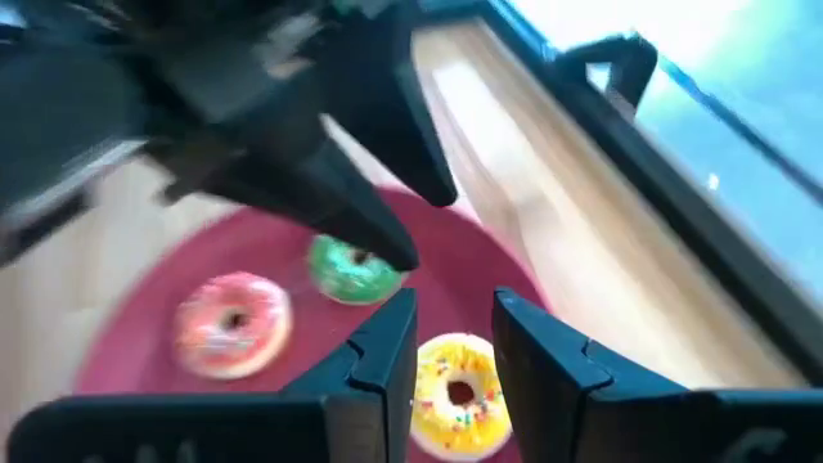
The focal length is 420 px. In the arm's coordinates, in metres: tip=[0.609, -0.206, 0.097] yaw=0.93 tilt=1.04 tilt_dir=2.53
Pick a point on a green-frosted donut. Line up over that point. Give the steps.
Green-frosted donut: at (355, 278)
Spot straight below the gripper: (453, 393)
Offset right in the picture ≈ -0.042 m
Offset up in the picture ≈ 0.050 m
Picture right, in the arm's axes = (cos(yaw), sin(yaw)) = (cos(0.93), sin(0.93)) = (0.598, 0.802)
Picture up, in the arm's axes = (-sin(yaw), cos(yaw)) = (-0.802, 0.598)
Move = offset right * picture right + offset up * picture up = -0.042 * (0.598, 0.802) + 0.050 * (-0.802, 0.598) = (-0.065, -0.004) m
New position = tip + move = (0.609, -0.206) + (-0.065, -0.004) = (0.544, -0.210) m
Length of the move = sqrt((-0.065)^2 + (-0.004)^2) = 0.065 m
Lined up before the move (within 0.02 m)? 0.065 >= 0.02, so no
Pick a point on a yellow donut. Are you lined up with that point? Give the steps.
Yellow donut: at (461, 431)
Spot straight below the gripper: (453, 393)
Offset right in the picture ≈ 0.002 m
Offset up in the picture ≈ -0.014 m
Picture right, in the arm's axes = (cos(yaw), sin(yaw)) = (cos(0.93), sin(0.93)) = (0.598, 0.802)
Picture up, in the arm's axes = (-sin(yaw), cos(yaw)) = (-0.802, 0.598)
Move = offset right * picture right + offset up * picture up = 0.002 * (0.598, 0.802) + (-0.014) * (-0.802, 0.598) = (0.012, -0.007) m
New position = tip + move = (0.609, -0.206) + (0.012, -0.007) = (0.621, -0.213) m
Length of the move = sqrt(0.012^2 + (-0.007)^2) = 0.014 m
Lined up (within 0.02 m)? 0.014 < 0.02, so yes
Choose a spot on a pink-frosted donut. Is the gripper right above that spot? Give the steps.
Pink-frosted donut: at (233, 323)
Spot straight below the gripper: (453, 393)
Offset right in the picture ≈ -0.098 m
Offset up in the picture ≈ 0.032 m
Picture right, in the arm's axes = (cos(yaw), sin(yaw)) = (cos(0.93), sin(0.93)) = (0.598, 0.802)
Picture up, in the arm's axes = (-sin(yaw), cos(yaw)) = (-0.802, 0.598)
Move = offset right * picture right + offset up * picture up = -0.098 * (0.598, 0.802) + 0.032 * (-0.802, 0.598) = (-0.084, -0.059) m
New position = tip + move = (0.609, -0.206) + (-0.084, -0.059) = (0.525, -0.265) m
Length of the move = sqrt((-0.084)^2 + (-0.059)^2) = 0.103 m
Lined up (within 0.02 m)? 0.103 >= 0.02, so no
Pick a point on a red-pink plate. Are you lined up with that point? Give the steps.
Red-pink plate: at (255, 243)
Spot straight below the gripper: (453, 393)
Offset right in the picture ≈ -0.096 m
Offset up in the picture ≈ 0.073 m
Picture right, in the arm's axes = (cos(yaw), sin(yaw)) = (cos(0.93), sin(0.93)) = (0.598, 0.802)
Picture up, in the arm's axes = (-sin(yaw), cos(yaw)) = (-0.802, 0.598)
Move = offset right * picture right + offset up * picture up = -0.096 * (0.598, 0.802) + 0.073 * (-0.802, 0.598) = (-0.116, -0.033) m
New position = tip + move = (0.609, -0.206) + (-0.116, -0.033) = (0.493, -0.239) m
Length of the move = sqrt((-0.116)^2 + (-0.033)^2) = 0.121 m
Lined up (within 0.02 m)? 0.121 >= 0.02, so no
